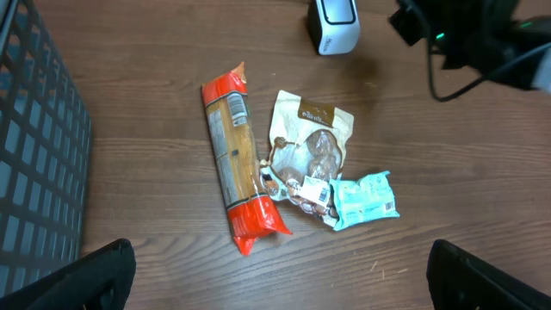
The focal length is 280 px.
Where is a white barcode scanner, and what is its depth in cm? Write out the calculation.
Location: (333, 21)
Endpoints: (307, 27), (359, 27)
Apparent size = 359 - 307 = 52 px
True size ≈ 11.2 cm
Depth = focal length · true size / apparent size = 280 · 11.2 / 52 = 60.3 cm
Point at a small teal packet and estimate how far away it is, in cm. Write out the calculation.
Location: (362, 197)
Endpoints: (360, 179), (367, 221)
Apparent size = √((367 - 360)² + (221 - 179)²) = 43 px
True size ≈ 7.0 cm
Depth = focal length · true size / apparent size = 280 · 7.0 / 43 = 45.6 cm
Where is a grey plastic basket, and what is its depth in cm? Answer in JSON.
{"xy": [45, 117], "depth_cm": 26.8}
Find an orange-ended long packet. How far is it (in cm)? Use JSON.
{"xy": [253, 213], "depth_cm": 38.9}
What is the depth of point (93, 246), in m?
0.38
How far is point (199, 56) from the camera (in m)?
0.54
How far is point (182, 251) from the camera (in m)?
0.40
